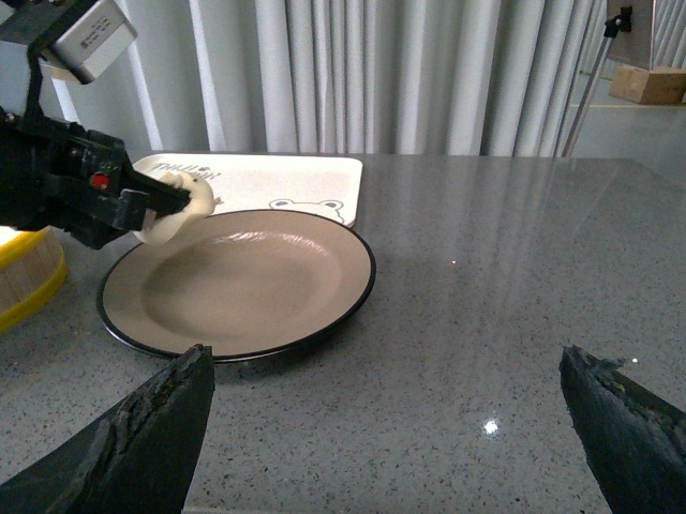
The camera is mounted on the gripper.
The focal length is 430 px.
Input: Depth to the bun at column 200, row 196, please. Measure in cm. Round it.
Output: Somewhere near 35 centimeters.
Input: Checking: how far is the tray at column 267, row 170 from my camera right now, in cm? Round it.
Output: About 70 centimeters from the camera.
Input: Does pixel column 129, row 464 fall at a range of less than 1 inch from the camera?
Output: no
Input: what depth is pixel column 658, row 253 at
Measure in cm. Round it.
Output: Maybe 47 centimeters.
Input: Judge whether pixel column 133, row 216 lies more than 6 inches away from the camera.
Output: yes
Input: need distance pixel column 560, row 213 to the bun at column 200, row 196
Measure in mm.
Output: About 453 millimeters apart.
